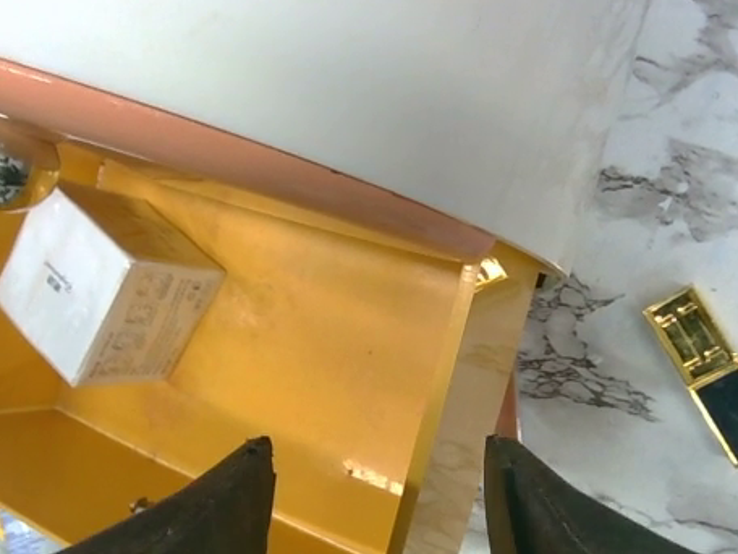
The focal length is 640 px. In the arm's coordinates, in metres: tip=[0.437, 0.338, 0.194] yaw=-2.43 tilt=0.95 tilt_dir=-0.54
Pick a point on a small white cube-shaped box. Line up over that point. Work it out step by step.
Small white cube-shaped box: pixel (104, 285)
Spot straight below the gripper: (543, 414)
Gap right in the picture: about -0.119 m
Gap up in the picture: about 0.051 m
Picture right, in the arm's axes = (cos(yaw), sin(yaw)) = (cos(-2.43), sin(-2.43)) = (-0.757, -0.653)
Picture up, in the arm's axes = (-sin(yaw), cos(yaw)) = (0.653, -0.757)
Move = gap right * picture right + gap up * picture up = -0.119 * (-0.757, -0.653) + 0.051 * (0.653, -0.757) = (0.123, 0.039) m
Goal = tip + move = (0.437, 0.338) + (0.123, 0.039) = (0.560, 0.377) m
Distance to move = sqrt(0.123^2 + 0.039^2) = 0.129 m
Already lined up (within 0.02 m)? 0.129 >= 0.02, so no
